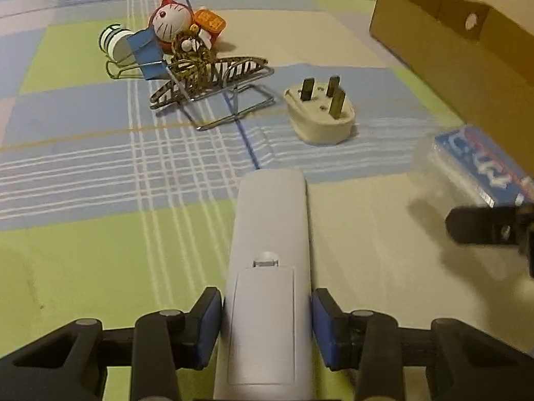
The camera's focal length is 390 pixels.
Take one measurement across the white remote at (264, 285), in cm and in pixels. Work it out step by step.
True span ≈ 3.5 cm
Edge pixels: (226, 285), (310, 285)
Apparent span = 310 − 226 = 84 px
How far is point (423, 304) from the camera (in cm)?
18.9
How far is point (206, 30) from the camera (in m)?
0.321
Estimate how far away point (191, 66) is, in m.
0.289
